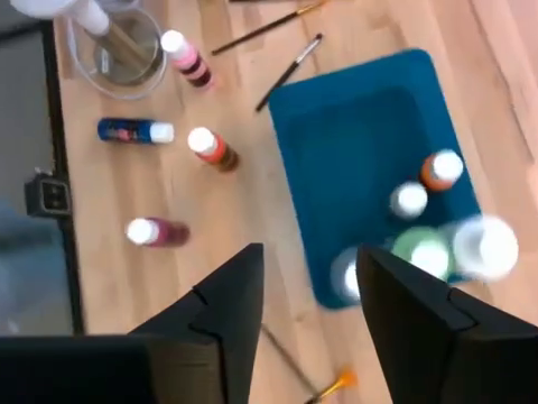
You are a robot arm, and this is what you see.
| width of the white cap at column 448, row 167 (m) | 0.027 |
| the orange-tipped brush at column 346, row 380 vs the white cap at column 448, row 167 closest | white cap |
